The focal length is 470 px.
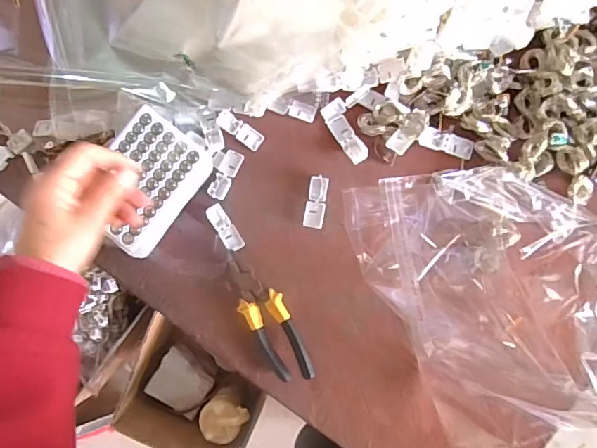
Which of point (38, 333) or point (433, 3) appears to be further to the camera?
point (433, 3)

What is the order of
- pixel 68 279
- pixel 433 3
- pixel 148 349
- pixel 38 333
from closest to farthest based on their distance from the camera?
pixel 38 333 → pixel 68 279 → pixel 433 3 → pixel 148 349

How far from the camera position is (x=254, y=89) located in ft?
1.688

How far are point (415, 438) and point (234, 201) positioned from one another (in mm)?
312

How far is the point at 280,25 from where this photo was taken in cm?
49.2

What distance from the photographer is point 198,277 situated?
1.681ft

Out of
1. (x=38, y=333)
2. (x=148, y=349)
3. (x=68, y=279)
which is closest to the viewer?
(x=38, y=333)

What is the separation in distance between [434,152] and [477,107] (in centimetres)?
6.3

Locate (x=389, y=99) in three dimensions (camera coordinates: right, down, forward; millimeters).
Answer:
(93, -133, 521)

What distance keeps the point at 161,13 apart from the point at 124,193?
0.876 ft

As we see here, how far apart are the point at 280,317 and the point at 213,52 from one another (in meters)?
0.299

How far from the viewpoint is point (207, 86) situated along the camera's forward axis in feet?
1.697

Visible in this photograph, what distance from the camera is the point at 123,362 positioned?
1178 millimetres

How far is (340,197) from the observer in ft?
1.708

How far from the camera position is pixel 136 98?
52.5 centimetres

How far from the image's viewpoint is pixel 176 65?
517mm

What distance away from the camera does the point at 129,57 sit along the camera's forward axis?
0.527m

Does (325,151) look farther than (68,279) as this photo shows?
Yes

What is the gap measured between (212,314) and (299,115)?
0.241m

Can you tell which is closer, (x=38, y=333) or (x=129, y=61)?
(x=38, y=333)

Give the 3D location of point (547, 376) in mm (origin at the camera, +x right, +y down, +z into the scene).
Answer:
(233, 146, 485)

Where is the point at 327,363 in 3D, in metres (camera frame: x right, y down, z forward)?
(0.027, 0.150, 0.514)

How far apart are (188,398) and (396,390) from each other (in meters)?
0.681
